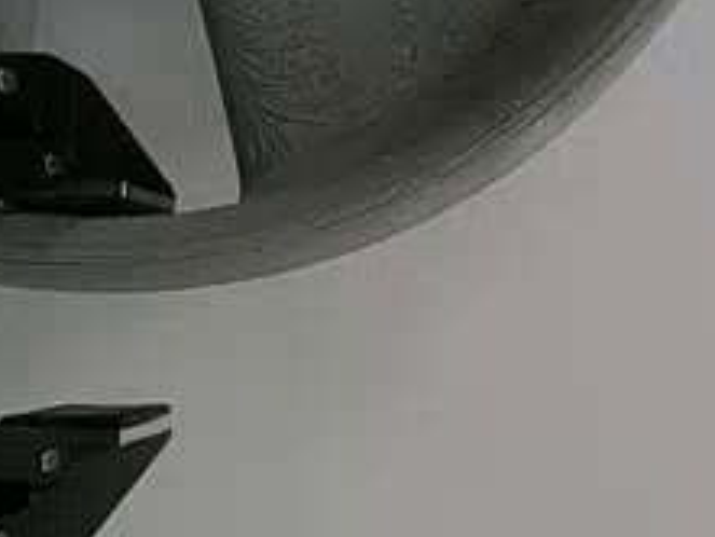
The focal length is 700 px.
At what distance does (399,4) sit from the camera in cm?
16.1

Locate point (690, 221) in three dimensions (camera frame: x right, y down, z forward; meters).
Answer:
(0.114, -0.016, 0.226)

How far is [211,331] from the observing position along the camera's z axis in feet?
0.82

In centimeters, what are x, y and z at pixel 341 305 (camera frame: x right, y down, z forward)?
(-0.5, 1.3, 24.3)

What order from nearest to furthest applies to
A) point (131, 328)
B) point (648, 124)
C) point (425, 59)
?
point (425, 59) < point (648, 124) < point (131, 328)

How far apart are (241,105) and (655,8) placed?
0.09 meters

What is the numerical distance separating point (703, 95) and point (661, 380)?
9.8cm

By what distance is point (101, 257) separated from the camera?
0.449 feet

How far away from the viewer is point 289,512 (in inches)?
9.87

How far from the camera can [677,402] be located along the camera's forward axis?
0.758 ft

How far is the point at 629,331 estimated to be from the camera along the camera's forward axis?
23.1 centimetres

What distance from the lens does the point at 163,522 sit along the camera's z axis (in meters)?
0.26

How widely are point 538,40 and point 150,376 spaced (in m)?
0.17

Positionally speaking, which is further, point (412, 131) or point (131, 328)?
point (131, 328)

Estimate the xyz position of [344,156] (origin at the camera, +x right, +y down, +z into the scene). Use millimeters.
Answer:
(-2, -25, 159)

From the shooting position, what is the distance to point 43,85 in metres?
0.13

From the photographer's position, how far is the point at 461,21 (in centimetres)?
15.9

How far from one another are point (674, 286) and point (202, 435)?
0.567 feet

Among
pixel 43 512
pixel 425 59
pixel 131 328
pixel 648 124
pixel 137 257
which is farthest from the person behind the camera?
pixel 131 328

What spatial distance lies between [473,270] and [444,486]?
0.08 meters

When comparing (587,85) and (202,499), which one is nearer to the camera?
(587,85)

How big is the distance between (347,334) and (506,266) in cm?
5.9

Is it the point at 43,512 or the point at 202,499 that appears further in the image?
the point at 202,499
